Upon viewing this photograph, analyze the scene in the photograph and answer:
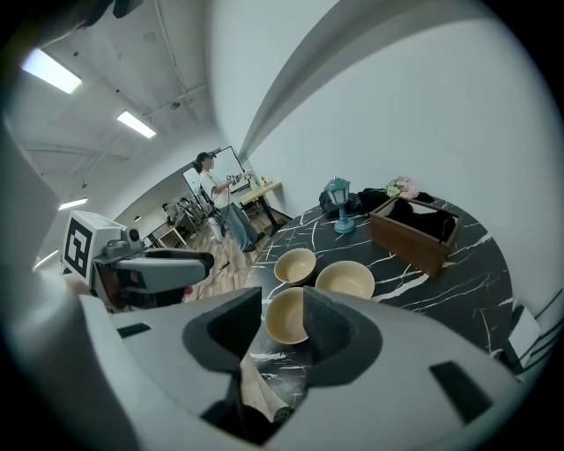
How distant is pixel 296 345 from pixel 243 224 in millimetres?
1836

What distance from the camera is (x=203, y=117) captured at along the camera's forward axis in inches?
107.11

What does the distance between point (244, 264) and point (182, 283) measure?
5.861ft

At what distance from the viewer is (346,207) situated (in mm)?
524

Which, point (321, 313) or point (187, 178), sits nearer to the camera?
point (321, 313)

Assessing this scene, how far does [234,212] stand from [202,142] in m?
2.91

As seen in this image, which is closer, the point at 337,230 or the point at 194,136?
the point at 337,230

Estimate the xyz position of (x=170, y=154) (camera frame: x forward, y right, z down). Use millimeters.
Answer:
(2813, -3107, -1931)

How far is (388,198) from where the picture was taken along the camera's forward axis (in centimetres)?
42.0

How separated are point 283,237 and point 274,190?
5.611 ft

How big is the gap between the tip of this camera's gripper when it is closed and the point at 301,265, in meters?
0.28

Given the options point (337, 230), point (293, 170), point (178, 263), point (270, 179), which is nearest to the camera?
point (178, 263)

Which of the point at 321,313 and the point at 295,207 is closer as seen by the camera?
the point at 321,313

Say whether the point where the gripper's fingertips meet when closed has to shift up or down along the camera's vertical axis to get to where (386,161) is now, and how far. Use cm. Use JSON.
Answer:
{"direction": "up", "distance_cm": 33.1}

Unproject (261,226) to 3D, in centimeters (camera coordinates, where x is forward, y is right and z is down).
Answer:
(260.0, -40.5, 6.5)

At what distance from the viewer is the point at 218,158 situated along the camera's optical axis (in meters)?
2.47

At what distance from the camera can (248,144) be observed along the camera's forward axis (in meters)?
2.02

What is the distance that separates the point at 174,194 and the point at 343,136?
5.04 meters

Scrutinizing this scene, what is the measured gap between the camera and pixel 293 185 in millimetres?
1444

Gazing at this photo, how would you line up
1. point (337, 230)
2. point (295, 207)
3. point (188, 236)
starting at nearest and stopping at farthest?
point (337, 230) < point (295, 207) < point (188, 236)

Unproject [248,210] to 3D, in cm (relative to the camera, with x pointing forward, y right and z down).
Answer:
(375.9, -94.8, -36.5)

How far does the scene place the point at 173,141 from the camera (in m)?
2.73

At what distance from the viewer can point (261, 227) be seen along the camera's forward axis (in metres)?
2.56

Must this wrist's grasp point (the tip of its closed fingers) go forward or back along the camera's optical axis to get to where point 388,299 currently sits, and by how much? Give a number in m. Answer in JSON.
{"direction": "forward", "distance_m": 0.095}

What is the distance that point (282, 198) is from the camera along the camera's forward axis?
2018 mm

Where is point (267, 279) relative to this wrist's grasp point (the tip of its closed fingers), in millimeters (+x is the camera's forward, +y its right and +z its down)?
(289, -38, 123)

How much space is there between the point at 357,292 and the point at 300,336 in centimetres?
14.7
